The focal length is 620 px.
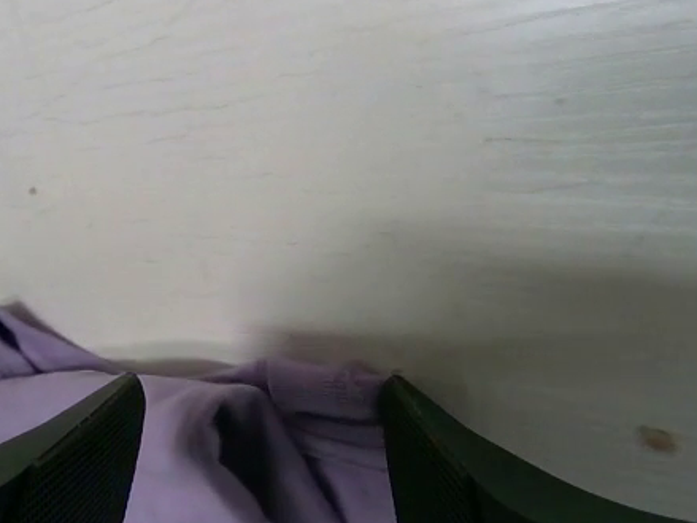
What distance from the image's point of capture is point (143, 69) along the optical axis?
0.162m

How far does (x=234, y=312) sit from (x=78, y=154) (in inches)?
2.88

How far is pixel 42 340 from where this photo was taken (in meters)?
0.239

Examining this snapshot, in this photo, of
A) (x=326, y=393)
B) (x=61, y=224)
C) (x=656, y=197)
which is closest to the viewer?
(x=656, y=197)

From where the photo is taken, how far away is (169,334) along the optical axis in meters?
0.195

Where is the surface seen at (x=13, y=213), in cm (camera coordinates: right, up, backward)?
(-12.8, 1.8, -22.8)

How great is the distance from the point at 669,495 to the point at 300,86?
109 millimetres

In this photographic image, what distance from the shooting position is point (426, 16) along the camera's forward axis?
11.7 centimetres

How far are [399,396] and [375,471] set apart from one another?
0.116 feet

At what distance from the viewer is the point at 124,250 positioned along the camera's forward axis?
0.194m

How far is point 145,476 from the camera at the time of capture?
6.87 inches

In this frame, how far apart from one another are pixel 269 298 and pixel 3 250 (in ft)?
0.474

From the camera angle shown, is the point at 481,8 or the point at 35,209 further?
the point at 35,209

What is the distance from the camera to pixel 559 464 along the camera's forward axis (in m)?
0.130

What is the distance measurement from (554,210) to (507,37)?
0.030 metres

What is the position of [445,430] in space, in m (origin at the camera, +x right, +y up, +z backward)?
(0.017, -0.029, -0.107)

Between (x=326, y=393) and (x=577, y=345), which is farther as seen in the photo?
(x=326, y=393)

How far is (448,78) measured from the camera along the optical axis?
11.8 centimetres

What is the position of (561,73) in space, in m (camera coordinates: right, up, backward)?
(0.034, 0.030, -0.107)

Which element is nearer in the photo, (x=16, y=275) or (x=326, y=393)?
(x=326, y=393)

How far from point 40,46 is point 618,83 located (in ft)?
0.529

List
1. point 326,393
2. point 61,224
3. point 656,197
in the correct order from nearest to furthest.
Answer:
point 656,197
point 326,393
point 61,224

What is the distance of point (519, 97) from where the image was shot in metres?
0.112
